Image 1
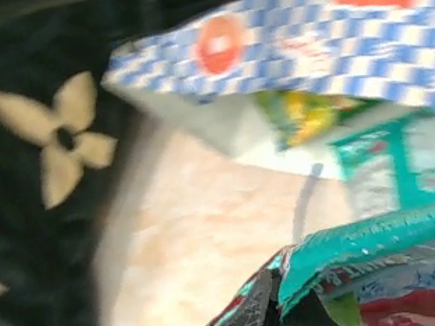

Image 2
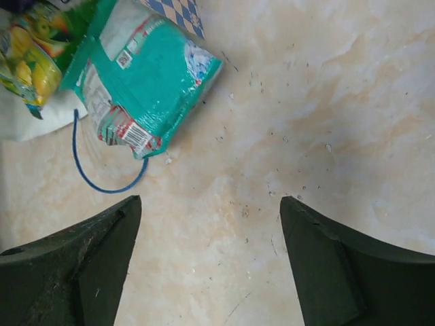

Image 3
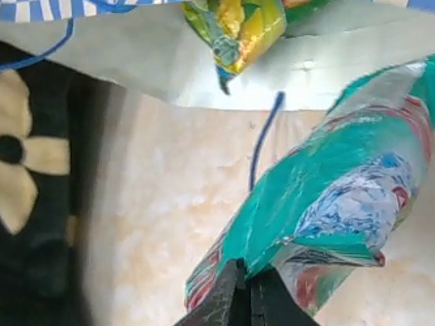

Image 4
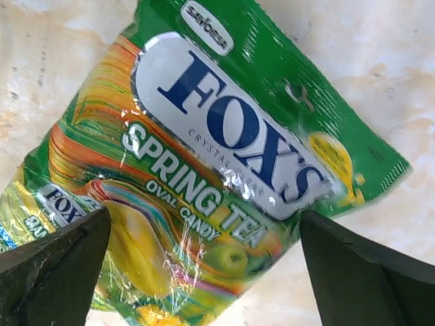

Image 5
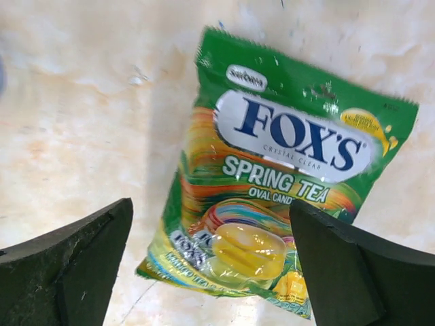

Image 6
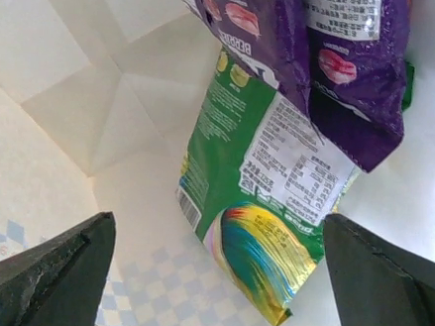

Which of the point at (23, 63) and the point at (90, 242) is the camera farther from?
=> The point at (23, 63) is further.
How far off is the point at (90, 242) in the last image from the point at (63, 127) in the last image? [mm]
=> Somewhere around 343 mm.
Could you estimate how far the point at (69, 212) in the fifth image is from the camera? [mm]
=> It's 199 mm away.
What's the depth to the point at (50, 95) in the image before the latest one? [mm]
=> I'd estimate 175 mm.
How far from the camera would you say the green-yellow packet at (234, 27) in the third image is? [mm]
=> About 323 mm from the camera.
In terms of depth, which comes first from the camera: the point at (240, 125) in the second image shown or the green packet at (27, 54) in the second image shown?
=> The point at (240, 125) in the second image shown is closer.
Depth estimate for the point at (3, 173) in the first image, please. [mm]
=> I'd say 589 mm.
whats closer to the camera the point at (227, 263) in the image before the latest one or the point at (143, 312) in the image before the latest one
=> The point at (227, 263) in the image before the latest one is the nearer one.
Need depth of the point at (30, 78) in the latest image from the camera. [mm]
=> That's 382 mm.
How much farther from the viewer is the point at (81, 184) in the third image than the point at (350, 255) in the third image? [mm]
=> 425 mm, approximately.
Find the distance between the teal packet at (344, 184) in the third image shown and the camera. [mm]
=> 133 mm from the camera.
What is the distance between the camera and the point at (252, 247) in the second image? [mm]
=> Depth: 205 mm.
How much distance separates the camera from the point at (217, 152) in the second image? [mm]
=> I'd estimate 219 mm.
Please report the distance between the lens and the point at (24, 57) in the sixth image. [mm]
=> Approximately 365 mm.
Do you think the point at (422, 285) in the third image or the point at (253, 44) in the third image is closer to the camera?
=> It looks like the point at (422, 285) in the third image is nearer.
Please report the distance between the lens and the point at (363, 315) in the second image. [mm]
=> 70 mm.
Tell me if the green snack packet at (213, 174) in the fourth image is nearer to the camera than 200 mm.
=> Yes
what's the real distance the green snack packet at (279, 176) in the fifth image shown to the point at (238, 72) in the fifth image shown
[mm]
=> Around 65 mm, point to point.
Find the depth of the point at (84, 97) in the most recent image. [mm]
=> Approximately 425 mm.
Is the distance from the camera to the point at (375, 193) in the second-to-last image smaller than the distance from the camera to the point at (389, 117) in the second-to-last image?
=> No
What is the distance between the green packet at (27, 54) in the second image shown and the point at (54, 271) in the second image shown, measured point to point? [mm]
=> Around 299 mm, point to point.
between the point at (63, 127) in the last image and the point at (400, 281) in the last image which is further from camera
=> The point at (63, 127) in the last image is further.
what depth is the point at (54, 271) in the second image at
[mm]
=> Somewhere near 67 mm.
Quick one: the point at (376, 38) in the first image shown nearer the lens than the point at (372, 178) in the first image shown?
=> Yes
